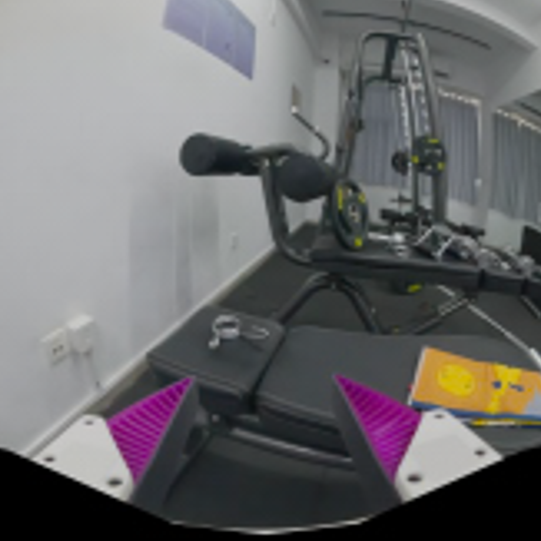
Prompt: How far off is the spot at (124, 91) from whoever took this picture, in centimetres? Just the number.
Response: 75.9

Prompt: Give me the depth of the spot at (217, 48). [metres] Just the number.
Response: 1.185

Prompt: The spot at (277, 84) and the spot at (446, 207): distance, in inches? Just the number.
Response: 69.8

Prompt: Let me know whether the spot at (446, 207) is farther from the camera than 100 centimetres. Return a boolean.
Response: true

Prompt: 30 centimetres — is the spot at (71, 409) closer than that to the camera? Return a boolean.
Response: false

